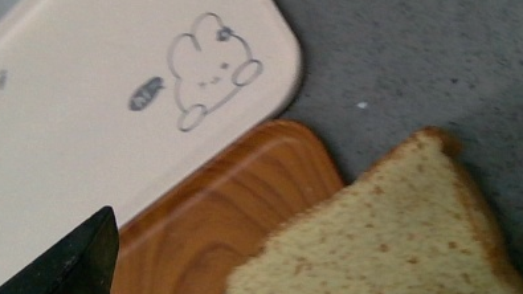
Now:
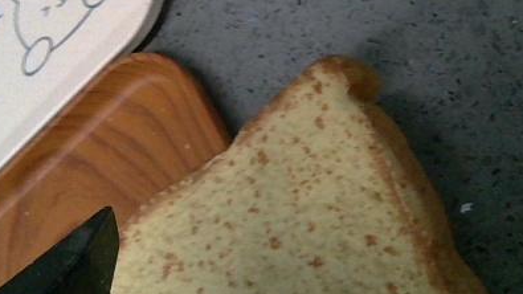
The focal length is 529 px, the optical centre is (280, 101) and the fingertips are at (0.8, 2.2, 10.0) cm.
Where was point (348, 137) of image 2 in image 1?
[440, 177]
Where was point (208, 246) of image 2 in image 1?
[332, 251]
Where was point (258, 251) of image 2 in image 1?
[371, 253]
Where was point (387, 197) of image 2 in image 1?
[464, 217]
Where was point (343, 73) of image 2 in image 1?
[438, 137]
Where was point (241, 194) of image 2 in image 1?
[361, 214]
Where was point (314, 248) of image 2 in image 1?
[412, 251]
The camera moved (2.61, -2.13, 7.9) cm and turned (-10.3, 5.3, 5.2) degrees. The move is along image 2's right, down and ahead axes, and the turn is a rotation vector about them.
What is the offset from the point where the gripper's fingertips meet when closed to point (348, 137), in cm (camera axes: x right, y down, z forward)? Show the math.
Match in image 1: (440, 177)
Lens distortion: small
Without the rotation = (440, 177) rotated by (10.3, -5.3, -5.2) degrees = (389, 69)
Disparity in y = 69 - 137 = -68 px
Pixels from centre = 69 - 101 = -32 px
Depth = (focal length * move down - pixels from centre * move ahead) / disparity = (529 * (-2.13) - (-32) * 7.9) / (-68) = (-1126.77 - (-252.8)) / (-68) = -873.97 / (-68) = 12.9 cm
Right of the camera = (x - centre x) * depth / focal length = (348 - 280) * 12.9 / 529 = 1.7 cm
Down from the camera = (y - centre y) * depth / focal length = (137 - 101) * 12.9 / 529 = 0.9 cm
Offset = (right, down, depth) - fingertips = (1.7, 0.9, 12.9) - (0.8, 2.2, 10.0) = (0.9, -1.3, 2.9) cm
Between the fingers? no
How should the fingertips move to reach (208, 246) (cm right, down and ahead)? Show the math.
Match in image 1: (332, 251)
Lens distortion: small
Without the rotation = (332, 251) rotated by (10.3, -5.3, -5.2) degrees = (291, 149)
Disparity in y = 149 - 246 = -97 px
Pixels from centre = 149 - 101 = 48 px
Depth = (focal length * move down - pixels from centre * move ahead) / disparity = (529 * (-2.13) - 48 * 7.9) / (-97) = (-1126.77 - 379.2) / (-97) = -1505.97 / (-97) = 15.5 cm
Right of the camera = (x - centre x) * depth / focal length = (208 - 280) * 15.5 / 529 = -2.1 cm
Down from the camera = (y - centre y) * depth / focal length = (246 - 101) * 15.5 / 529 = 4.2 cm
Offset = (right, down, depth) - fingertips = (-2.1, 4.2, 15.5) - (0.8, 2.2, 10.0) = (-2.9, 2.0, 5.5) cm
Between the fingers? no
